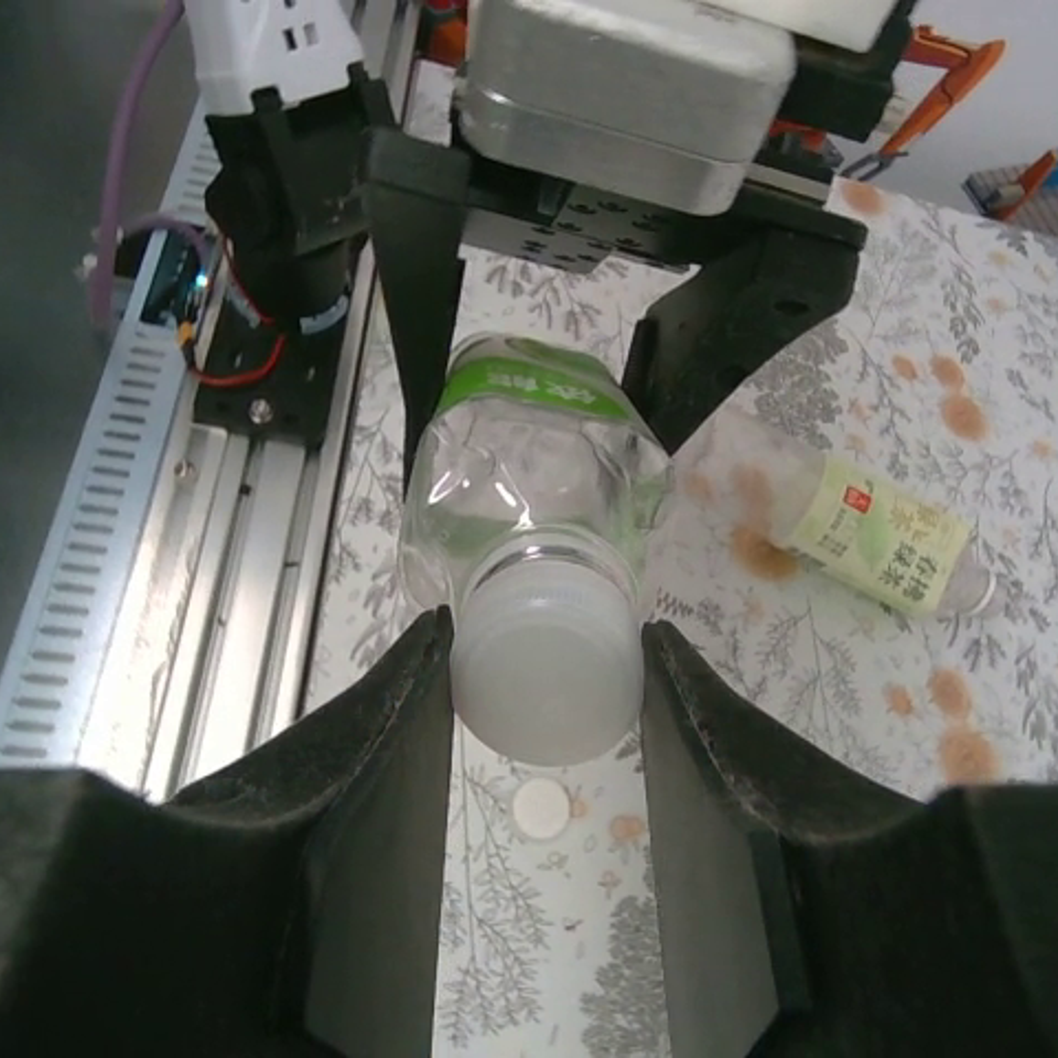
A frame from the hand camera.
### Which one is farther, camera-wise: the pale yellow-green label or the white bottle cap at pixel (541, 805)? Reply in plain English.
My answer is the pale yellow-green label.

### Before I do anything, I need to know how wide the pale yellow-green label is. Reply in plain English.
My estimate is 0.062 metres.

